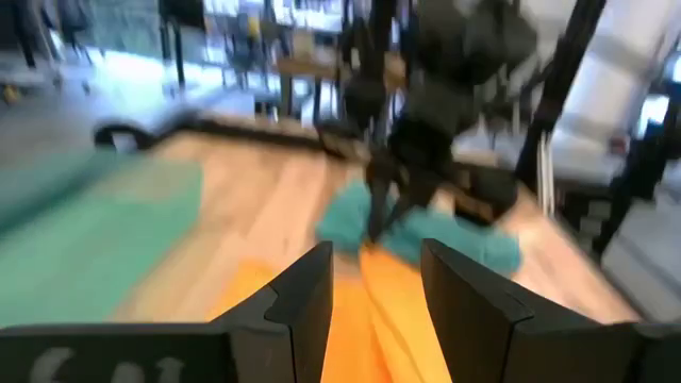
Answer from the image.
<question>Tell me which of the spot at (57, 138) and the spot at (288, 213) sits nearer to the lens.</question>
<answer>the spot at (288, 213)</answer>
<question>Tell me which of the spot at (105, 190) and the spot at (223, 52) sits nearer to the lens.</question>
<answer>the spot at (105, 190)</answer>
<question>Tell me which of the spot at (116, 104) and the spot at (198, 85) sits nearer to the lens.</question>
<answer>the spot at (116, 104)</answer>
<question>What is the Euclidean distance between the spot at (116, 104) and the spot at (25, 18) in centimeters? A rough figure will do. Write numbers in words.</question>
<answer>one hundred thirty-five centimetres</answer>
